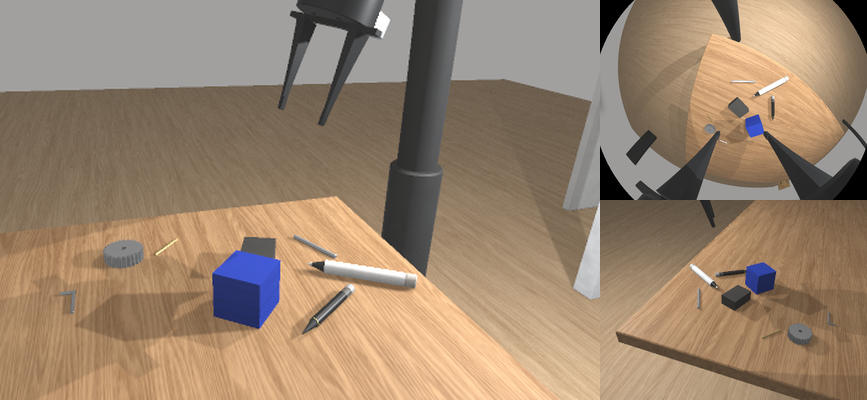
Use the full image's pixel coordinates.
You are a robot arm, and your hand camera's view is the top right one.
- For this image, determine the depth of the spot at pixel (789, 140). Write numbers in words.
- thirteen inches
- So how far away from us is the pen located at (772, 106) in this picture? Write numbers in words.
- ten inches
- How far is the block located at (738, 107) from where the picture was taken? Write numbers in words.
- ten inches
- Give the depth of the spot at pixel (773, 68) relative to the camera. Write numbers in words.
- nine inches
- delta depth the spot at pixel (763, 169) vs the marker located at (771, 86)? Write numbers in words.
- nine inches
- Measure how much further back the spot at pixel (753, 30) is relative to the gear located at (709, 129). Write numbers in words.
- fourteen inches
